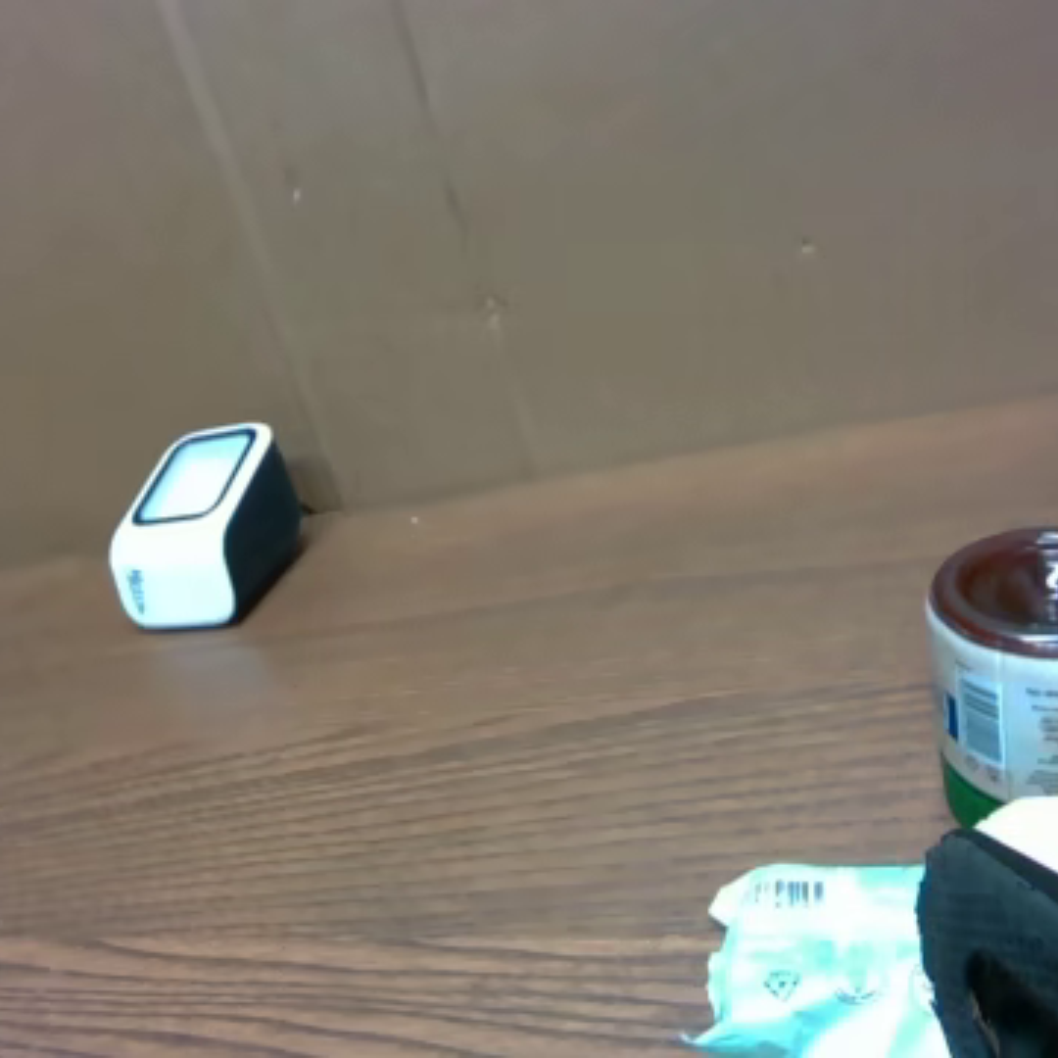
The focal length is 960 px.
Seen from in front of a backlit sign showing this photo, does the jar appear to the left or right of the scanner?
right
Which way, left or right in the camera's view, would the jar move if kicked on the side turned away from the scanner?
left
